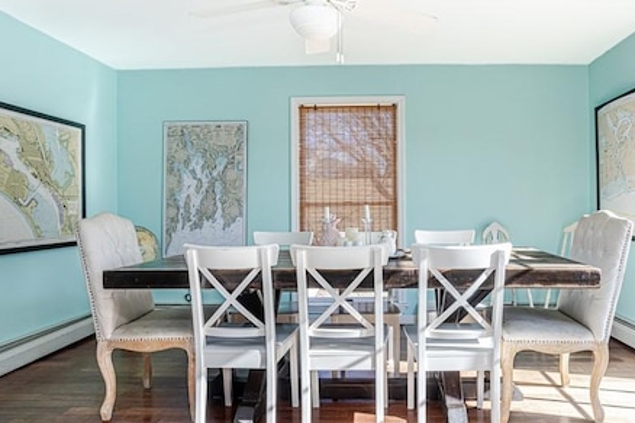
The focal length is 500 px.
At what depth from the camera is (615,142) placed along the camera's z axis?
156 inches

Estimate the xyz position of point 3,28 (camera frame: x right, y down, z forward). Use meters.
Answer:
(-2.13, -1.25, 3.65)

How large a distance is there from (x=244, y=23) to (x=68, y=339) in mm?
2793

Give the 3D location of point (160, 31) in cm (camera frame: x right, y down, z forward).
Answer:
(-118, -136, 393)

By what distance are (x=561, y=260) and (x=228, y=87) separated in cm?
349

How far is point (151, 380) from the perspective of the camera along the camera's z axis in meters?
3.25

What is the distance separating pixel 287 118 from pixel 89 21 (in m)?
1.79

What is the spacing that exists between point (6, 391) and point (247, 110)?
293 cm

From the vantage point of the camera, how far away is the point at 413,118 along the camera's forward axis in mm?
4719

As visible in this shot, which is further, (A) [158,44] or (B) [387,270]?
(A) [158,44]

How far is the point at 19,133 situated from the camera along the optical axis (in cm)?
375

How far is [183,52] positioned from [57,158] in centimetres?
134

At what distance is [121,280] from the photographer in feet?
8.17

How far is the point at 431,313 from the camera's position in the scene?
3.24 metres

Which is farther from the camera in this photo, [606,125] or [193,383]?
[606,125]

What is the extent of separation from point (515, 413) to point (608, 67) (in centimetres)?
320

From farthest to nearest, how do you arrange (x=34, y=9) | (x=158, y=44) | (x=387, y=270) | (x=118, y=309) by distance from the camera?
(x=158, y=44), (x=34, y=9), (x=118, y=309), (x=387, y=270)

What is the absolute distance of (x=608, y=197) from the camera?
4.14 meters

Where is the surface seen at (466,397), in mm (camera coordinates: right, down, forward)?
(846, 1058, 2765)

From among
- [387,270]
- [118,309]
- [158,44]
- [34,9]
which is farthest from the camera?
[158,44]

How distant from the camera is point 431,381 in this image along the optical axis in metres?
2.79

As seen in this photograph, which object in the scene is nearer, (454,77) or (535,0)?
(535,0)

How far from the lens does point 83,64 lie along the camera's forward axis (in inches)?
180
